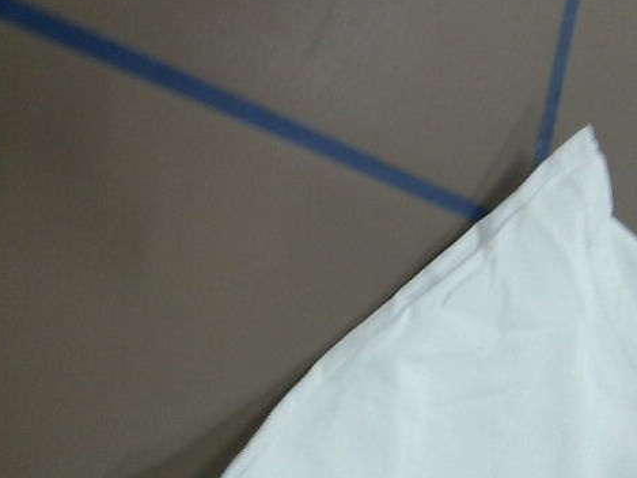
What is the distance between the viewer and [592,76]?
14.59 inches

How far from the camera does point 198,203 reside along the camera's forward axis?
0.25m

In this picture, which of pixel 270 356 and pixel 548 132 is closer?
pixel 270 356

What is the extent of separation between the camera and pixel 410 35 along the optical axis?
306mm

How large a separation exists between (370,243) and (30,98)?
152mm

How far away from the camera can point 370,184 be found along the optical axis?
0.29 meters

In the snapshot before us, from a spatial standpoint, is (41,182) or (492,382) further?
(492,382)

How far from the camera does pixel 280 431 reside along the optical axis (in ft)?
0.86

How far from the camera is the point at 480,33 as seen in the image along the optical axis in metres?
0.33

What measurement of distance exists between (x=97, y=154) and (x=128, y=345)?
7.3cm

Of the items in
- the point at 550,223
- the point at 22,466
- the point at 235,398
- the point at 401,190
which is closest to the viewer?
the point at 22,466

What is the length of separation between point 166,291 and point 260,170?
0.06 meters

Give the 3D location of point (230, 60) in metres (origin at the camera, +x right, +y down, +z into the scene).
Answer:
(-0.036, -0.073, 0.259)

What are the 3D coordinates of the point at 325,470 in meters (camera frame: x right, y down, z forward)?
(0.003, 0.100, 0.268)

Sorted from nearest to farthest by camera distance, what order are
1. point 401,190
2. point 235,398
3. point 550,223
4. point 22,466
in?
point 22,466 → point 235,398 → point 401,190 → point 550,223

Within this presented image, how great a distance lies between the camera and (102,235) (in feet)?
0.76

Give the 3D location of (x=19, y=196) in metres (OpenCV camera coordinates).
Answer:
(-0.105, -0.015, 0.218)

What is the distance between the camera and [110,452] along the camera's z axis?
0.763 ft

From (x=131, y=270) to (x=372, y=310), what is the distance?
0.11 meters

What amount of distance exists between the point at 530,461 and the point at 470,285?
10.2 cm

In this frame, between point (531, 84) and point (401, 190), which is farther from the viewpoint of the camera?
point (531, 84)

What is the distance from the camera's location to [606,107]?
0.38 meters
